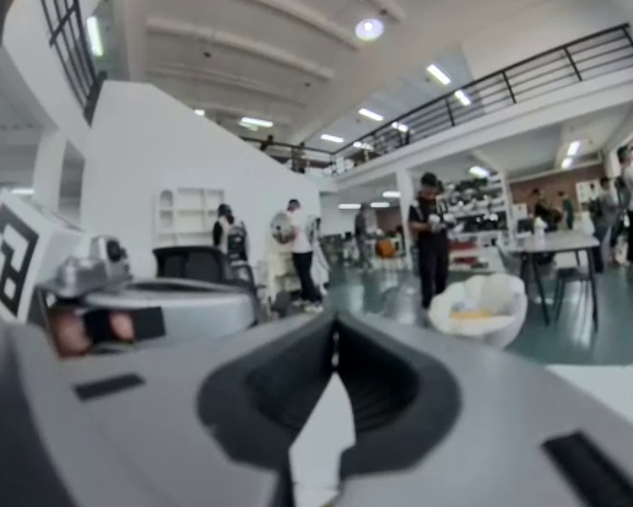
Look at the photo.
1. what is distance between point <455, 31> and point <459, 186>
(Unit: feet) Format: JSON
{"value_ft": 11.1}
2. Does point <459, 186> sit beyond the 20 ft mark from the camera? Format: JSON
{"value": false}
3. In this photo, does point <362, 34> lie less than 6.3 ft from the point the shot was taken from? Format: JSON
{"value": false}
4. What's the as-the-crow-flies distance from point <202, 149> to point <277, 54> in feet? Format: JSON
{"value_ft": 12.6}
